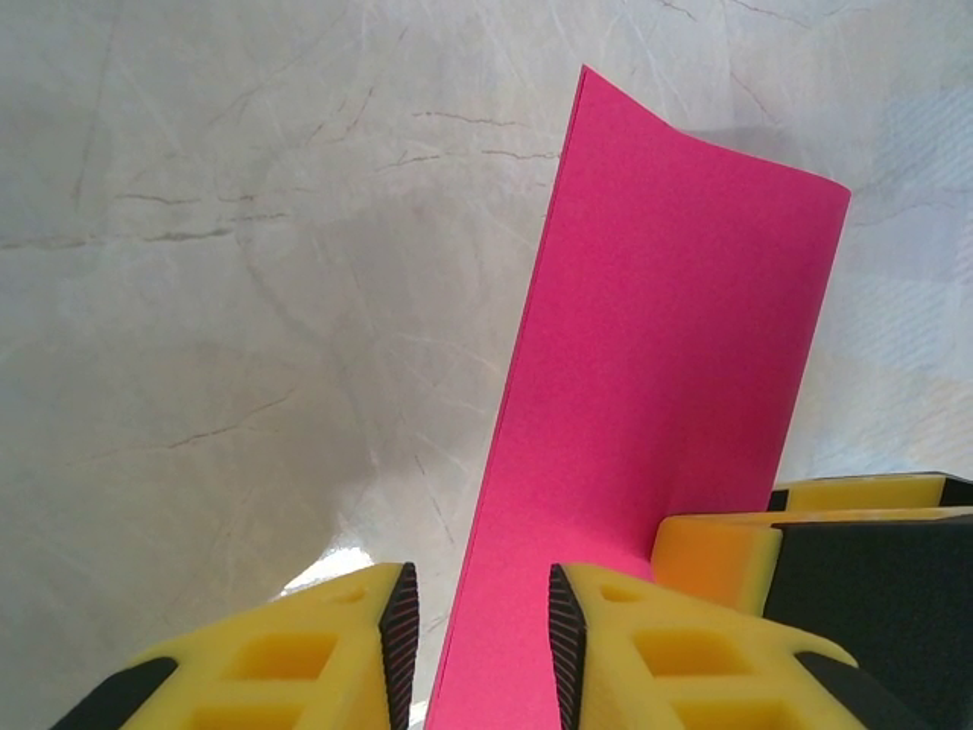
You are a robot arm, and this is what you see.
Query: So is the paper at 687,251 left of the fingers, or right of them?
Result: I'm going with right.
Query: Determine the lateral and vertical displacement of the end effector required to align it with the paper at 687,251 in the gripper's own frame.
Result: You'd move 4.9 centimetres to the right and 3.5 centimetres up.
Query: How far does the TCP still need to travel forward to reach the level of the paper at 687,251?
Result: That'd be 6.9 centimetres.
